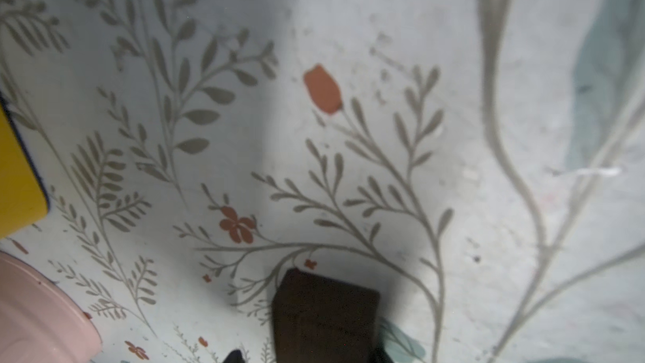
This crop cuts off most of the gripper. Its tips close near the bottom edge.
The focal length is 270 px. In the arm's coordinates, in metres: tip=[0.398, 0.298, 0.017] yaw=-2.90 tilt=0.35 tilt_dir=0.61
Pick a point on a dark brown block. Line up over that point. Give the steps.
Dark brown block: at (326, 345)
Spot straight below the gripper: (316, 358)
Gap right in the picture ≈ 0.005 m
Gap up in the picture ≈ 0.024 m
Picture right, in the arm's axes = (cos(yaw), sin(yaw)) = (cos(-2.90), sin(-2.90)) = (-0.971, -0.239)
Picture up, in the arm's axes = (-sin(yaw), cos(yaw)) = (0.239, -0.971)
Move = gap right · picture right + gap up · picture up = 0.005 · (-0.971, -0.239) + 0.024 · (0.239, -0.971) = (0.001, -0.024) m
New position = tip + move = (0.398, 0.298) + (0.001, -0.024) = (0.399, 0.274) m
Length of the move = √(0.001² + (-0.024)²) = 0.024 m
Lined up to begin with (within 0.02 m)? 0.024 ≥ 0.02, so no
